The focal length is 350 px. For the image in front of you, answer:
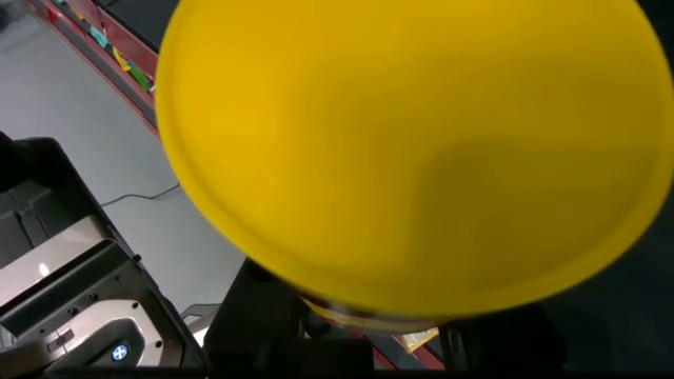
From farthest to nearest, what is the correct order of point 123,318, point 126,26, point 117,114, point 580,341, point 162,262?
point 117,114
point 162,262
point 126,26
point 123,318
point 580,341

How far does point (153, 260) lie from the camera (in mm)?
1301

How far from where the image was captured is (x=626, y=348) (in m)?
0.224

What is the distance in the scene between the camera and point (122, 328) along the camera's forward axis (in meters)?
0.401

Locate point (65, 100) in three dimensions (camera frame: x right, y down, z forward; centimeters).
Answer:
(-126.0, -42.2, 160.9)

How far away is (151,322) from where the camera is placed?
40.1cm

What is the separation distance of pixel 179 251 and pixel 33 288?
0.929 metres

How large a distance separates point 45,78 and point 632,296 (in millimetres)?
2211

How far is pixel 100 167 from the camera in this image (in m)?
1.480

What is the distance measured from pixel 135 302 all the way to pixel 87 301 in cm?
6.6

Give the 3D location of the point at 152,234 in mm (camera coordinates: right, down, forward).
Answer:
(-715, 171, 1349)

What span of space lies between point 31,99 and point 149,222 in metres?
0.898

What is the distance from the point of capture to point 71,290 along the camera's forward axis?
42.4 cm

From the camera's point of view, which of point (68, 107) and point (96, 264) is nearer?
point (96, 264)

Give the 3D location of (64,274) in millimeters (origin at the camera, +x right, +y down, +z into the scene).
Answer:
(-335, 104, 427)

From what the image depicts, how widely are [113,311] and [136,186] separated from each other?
119.4cm

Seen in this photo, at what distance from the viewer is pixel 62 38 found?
5.722ft

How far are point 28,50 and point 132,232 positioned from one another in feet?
3.841

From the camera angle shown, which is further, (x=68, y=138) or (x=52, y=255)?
(x=68, y=138)

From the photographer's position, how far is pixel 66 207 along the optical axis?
0.468 meters

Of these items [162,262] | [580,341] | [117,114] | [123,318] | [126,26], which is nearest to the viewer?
[580,341]

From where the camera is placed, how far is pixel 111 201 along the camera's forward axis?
4.638 ft

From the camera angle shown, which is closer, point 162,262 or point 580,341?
point 580,341
